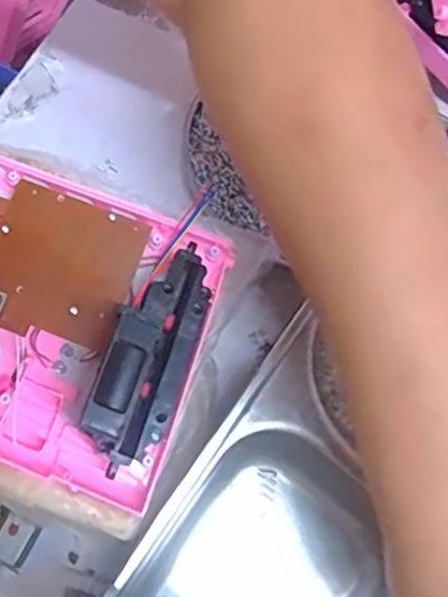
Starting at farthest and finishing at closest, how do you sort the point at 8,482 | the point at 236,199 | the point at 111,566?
the point at 236,199
the point at 111,566
the point at 8,482

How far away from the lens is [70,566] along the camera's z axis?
329mm

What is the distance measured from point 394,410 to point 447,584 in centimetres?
5.7

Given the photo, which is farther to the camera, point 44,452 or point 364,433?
point 44,452

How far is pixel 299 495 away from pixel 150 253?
0.136m

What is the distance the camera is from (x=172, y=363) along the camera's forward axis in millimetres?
303

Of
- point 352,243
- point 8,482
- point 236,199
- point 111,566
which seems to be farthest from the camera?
point 236,199

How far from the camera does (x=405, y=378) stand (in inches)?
8.99

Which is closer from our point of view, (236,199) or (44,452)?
(44,452)

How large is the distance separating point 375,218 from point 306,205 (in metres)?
0.023

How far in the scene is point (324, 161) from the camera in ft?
0.749

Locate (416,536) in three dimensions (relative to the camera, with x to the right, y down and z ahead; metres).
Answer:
(0.059, 0.074, 0.244)

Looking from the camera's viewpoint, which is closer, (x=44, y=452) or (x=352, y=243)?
(x=352, y=243)

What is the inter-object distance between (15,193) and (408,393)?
0.202 m

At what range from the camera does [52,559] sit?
329mm

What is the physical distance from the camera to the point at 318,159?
22.9 centimetres

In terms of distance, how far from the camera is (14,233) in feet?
1.040

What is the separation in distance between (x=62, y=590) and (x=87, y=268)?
15.0cm

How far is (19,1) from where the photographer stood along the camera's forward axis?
77.7 centimetres

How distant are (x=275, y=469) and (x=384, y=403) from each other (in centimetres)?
12.8

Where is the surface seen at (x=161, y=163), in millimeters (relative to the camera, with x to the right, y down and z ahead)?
(-36, -78, 373)

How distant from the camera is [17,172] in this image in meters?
0.322

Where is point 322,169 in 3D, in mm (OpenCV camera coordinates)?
(32, -45, 229)
